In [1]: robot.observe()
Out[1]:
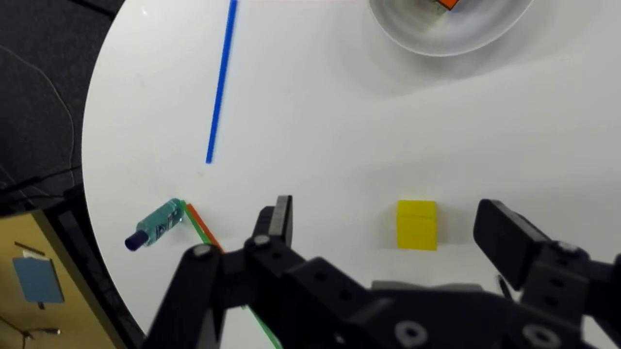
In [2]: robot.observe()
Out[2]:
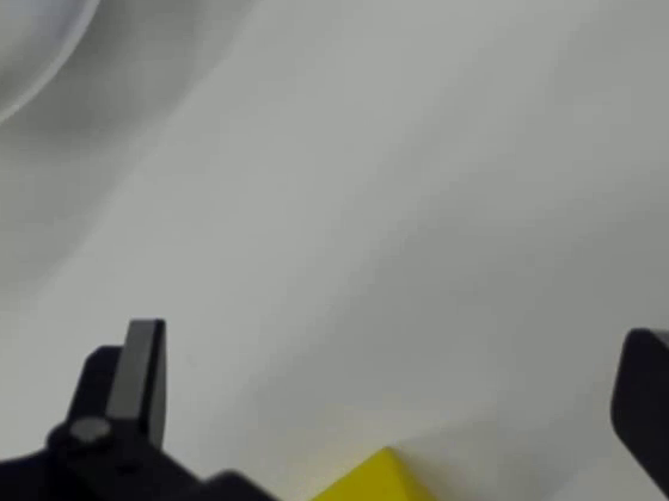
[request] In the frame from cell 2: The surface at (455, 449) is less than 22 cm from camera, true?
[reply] nope
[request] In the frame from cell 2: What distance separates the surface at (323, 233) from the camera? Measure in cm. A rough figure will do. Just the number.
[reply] 32
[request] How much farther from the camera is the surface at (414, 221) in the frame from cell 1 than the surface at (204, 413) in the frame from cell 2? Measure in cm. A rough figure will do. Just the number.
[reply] 10
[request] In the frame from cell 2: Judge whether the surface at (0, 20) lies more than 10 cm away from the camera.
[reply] yep
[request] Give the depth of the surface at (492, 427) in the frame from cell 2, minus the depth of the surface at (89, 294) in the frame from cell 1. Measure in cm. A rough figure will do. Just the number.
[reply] -52
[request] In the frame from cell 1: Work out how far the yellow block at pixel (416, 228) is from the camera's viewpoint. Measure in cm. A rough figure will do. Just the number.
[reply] 43
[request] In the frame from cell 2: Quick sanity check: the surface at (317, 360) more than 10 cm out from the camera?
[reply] yep
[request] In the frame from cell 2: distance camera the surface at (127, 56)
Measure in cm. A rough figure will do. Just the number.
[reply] 29
